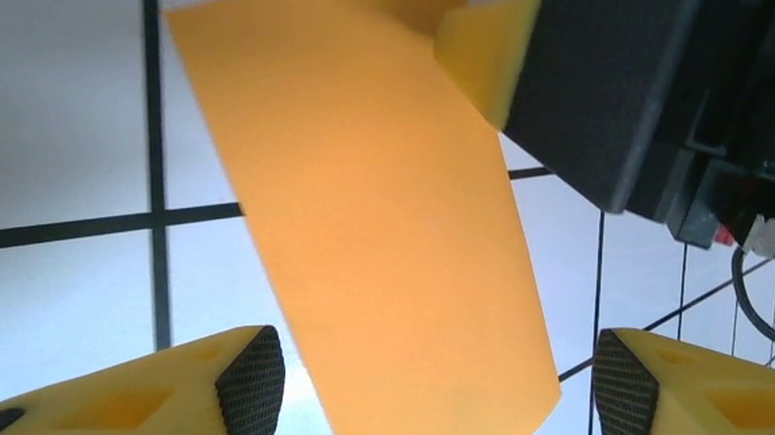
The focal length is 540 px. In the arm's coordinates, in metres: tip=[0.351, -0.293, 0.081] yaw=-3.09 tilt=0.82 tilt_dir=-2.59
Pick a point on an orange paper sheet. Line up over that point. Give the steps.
Orange paper sheet: pixel (368, 174)
Where the gripper would land: (257, 263)
Offset right in the picture ≈ 0.037 m
Offset up in the picture ≈ 0.021 m
Picture right, in the arm's axes = (cos(yaw), sin(yaw)) = (cos(-3.09), sin(-3.09)) = (-0.999, -0.052)
Picture up, in the arm's axes = (-sin(yaw), cos(yaw)) = (0.052, -0.999)
Move = offset right · picture right + offset up · picture up = 0.037 · (-0.999, -0.052) + 0.021 · (0.052, -0.999) = (-0.036, -0.023) m
Target = tip + move = (0.351, -0.293) + (-0.036, -0.023) = (0.315, -0.316) m
Distance to move = √((-0.036)² + (-0.023)²) = 0.043 m
Lined up to begin with (within 0.02 m)? 0.043 ≥ 0.02, so no
